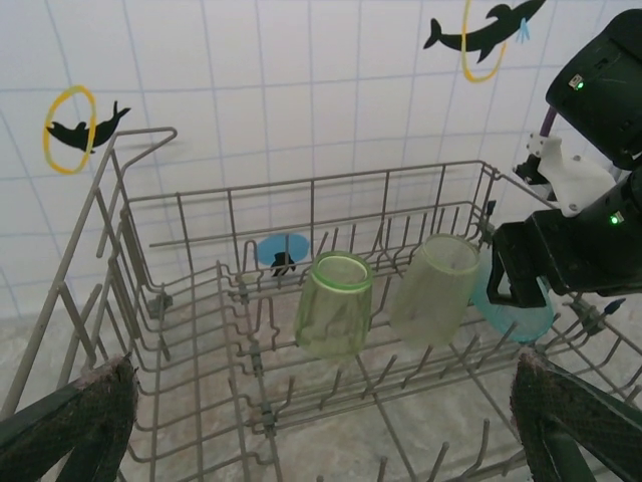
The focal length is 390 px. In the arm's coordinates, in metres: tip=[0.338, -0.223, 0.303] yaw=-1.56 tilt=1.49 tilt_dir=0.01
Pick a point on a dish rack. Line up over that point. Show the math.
Dish rack: at (237, 406)
Going straight down, the gripper lands: below the picture
Offset right in the picture ~ -0.082 m
Offset up in the picture ~ 0.183 m
Picture right, in the arm's axes = (cos(yaw), sin(yaw)) = (cos(-1.56), sin(-1.56)) = (0.011, -1.000)
Picture up, in the arm's axes = (-sin(yaw), cos(yaw)) = (1.000, 0.011)
Move = offset right * picture right + offset up * picture up = -0.082 * (0.011, -1.000) + 0.183 * (1.000, 0.011) = (0.182, 0.084) m
Goal = tip + move = (0.338, -0.223) + (0.182, 0.084) = (0.520, -0.139) m
Length of the move = sqrt(0.182**2 + 0.084**2) = 0.200 m
Lined up before the move (within 0.02 m)? 0.200 >= 0.02, so no
